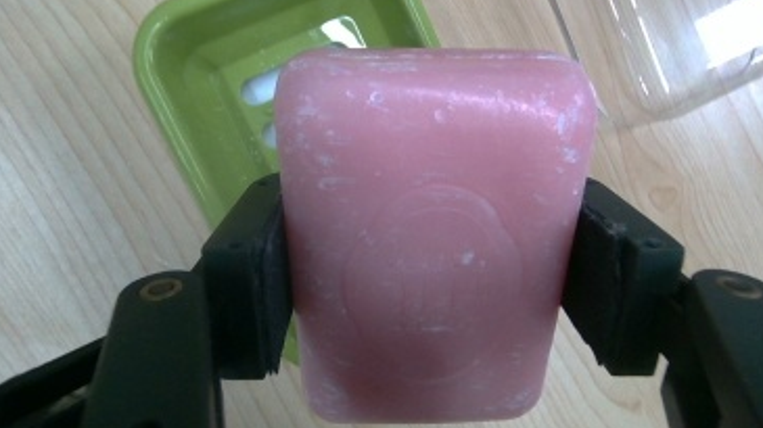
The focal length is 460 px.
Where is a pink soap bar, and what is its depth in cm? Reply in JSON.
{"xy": [435, 140], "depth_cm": 6.9}
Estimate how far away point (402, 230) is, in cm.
7.5
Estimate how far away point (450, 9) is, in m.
0.186
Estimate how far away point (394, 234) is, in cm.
7.5
